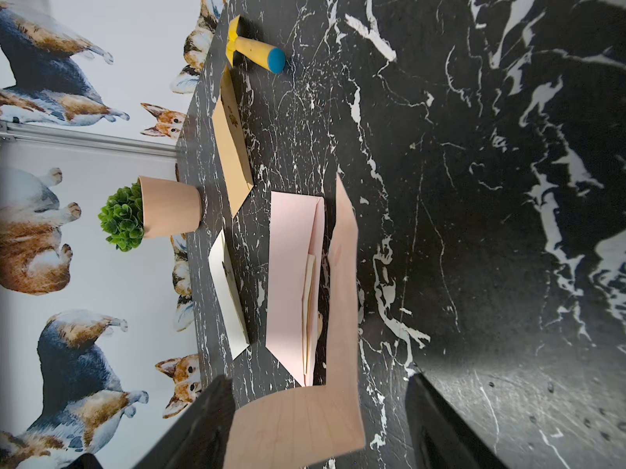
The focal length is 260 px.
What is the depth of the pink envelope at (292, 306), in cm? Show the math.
True size ~ 22.0 cm
Opposite edges: (289, 371), (298, 194)
Size in the image = sqrt((298 - 289)**2 + (371 - 194)**2) = 177 px
Distance from the camera = focal length * true size / size in the image = 260 * 22.0 / 177 = 32.3 cm
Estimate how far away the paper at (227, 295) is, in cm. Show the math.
True size ~ 21.5 cm
Opposite edges: (214, 241), (241, 352)
Size in the image = sqrt((241 - 214)**2 + (352 - 241)**2) = 114 px
Distance from the camera = focal length * true size / size in the image = 260 * 21.5 / 114 = 49.0 cm
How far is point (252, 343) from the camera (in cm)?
44.9
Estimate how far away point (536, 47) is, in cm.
13.8
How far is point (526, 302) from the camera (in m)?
0.15
